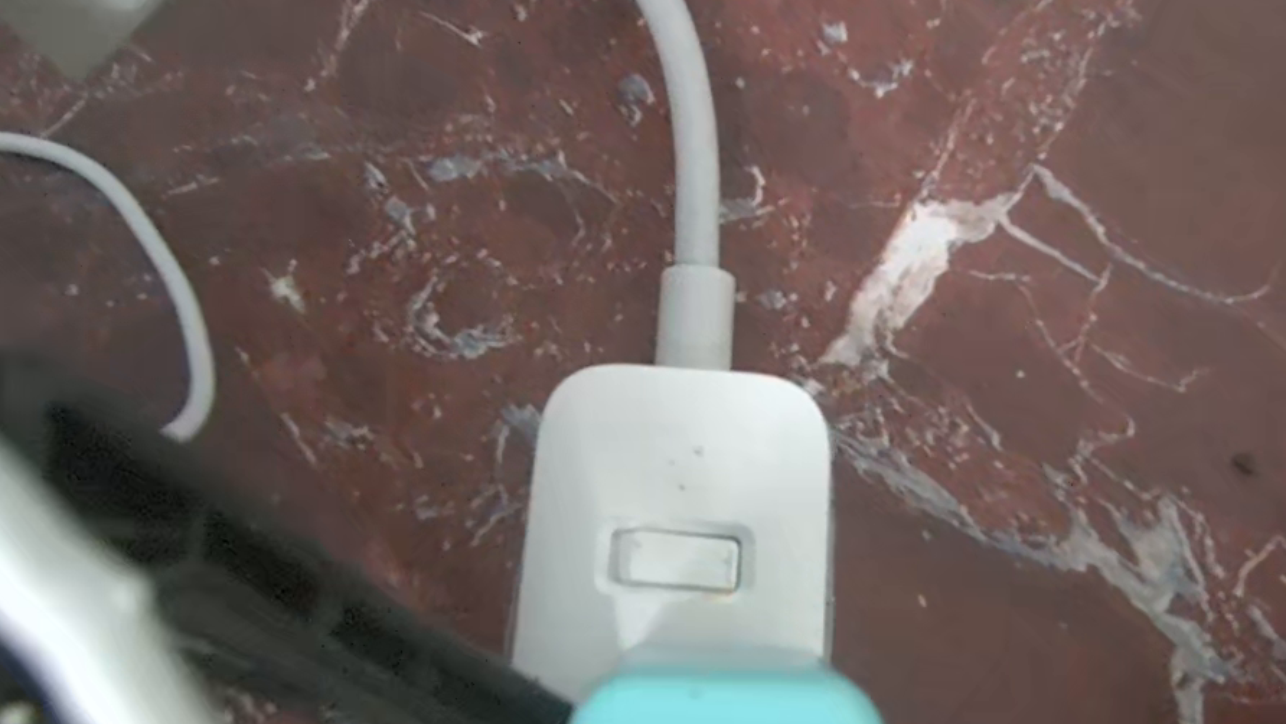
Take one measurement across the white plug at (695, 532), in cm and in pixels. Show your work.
Physical size ≈ 4.0 cm
Edges: (525, 532), (831, 532)
Size in the image = 831 - 525 = 306 px
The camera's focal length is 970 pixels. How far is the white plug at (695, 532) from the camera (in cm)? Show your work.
Depth = focal length · physical size / size in the image = 970 · 4.0 / 306 = 12.7 cm
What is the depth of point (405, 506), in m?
0.154
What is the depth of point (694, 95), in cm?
16.1
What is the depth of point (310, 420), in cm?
15.7
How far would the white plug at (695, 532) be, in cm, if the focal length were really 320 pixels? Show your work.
Depth = focal length · physical size / size in the image = 320 · 4.0 / 306 = 4.2 cm
